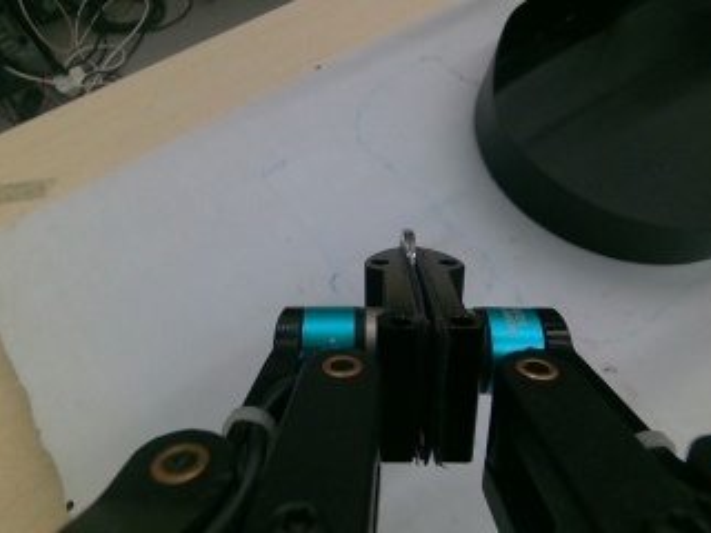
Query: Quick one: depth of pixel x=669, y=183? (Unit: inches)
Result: I'd estimate 9.0 inches.
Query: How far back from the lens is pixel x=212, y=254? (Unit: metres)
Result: 0.219 metres, roughly.
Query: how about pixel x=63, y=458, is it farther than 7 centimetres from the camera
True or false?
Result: true
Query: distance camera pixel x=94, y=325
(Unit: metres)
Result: It's 0.205 metres away.
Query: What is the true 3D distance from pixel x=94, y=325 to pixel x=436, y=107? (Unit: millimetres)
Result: About 195 millimetres apart.
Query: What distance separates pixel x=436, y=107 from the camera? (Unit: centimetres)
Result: That's 25.5 centimetres.
